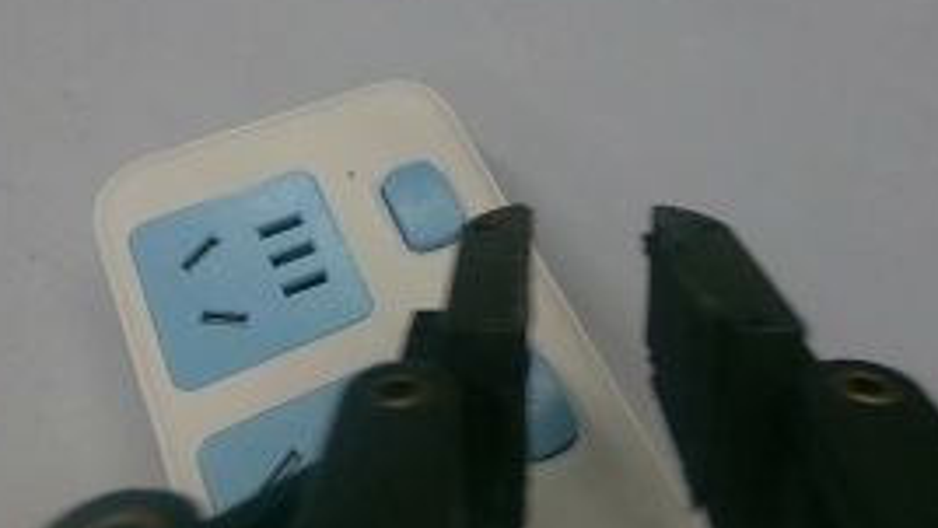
Question: How far are the small blue switch at [418, 197] and the power strip at [274, 229] from each other?
Answer: Approx. 0.026m

Question: I'm wondering whether the small blue switch at [418, 197] is less wide than 0.024m.
Answer: Yes

